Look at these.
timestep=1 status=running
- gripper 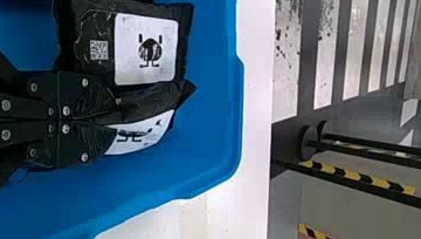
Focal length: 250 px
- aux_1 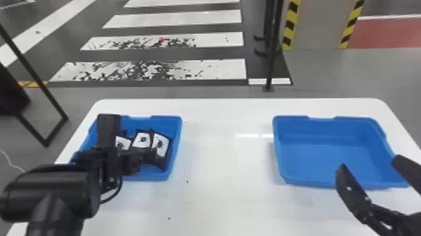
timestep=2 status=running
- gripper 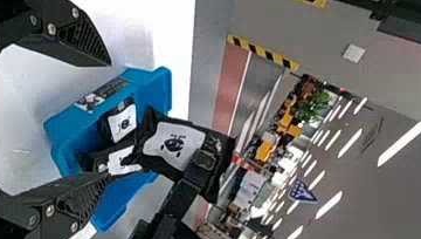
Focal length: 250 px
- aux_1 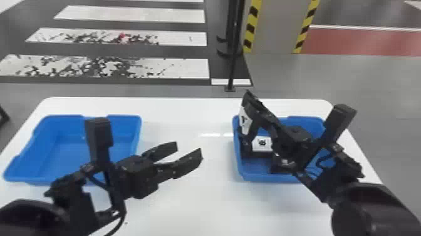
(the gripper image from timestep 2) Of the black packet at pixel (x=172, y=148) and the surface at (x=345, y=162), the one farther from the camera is the surface at (x=345, y=162).
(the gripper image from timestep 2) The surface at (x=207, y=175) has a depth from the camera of 304 mm.
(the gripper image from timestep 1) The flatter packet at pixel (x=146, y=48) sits 217 mm from the camera.
